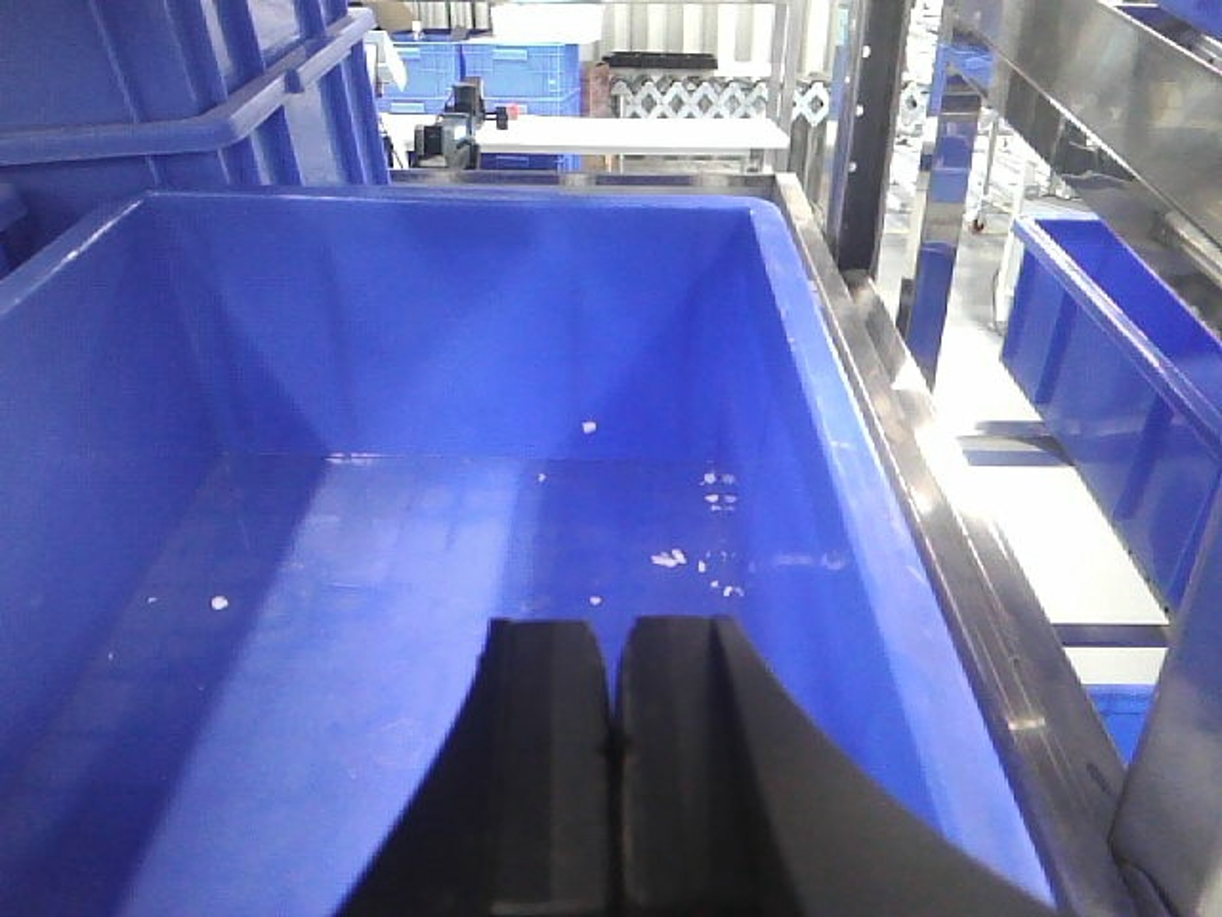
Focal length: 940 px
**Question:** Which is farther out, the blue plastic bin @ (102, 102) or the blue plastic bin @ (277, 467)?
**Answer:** The blue plastic bin @ (277, 467)

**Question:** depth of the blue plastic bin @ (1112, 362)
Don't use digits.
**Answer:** Eighty-six centimetres

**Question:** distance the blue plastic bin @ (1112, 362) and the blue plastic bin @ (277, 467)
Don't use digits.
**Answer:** Seventy-two centimetres

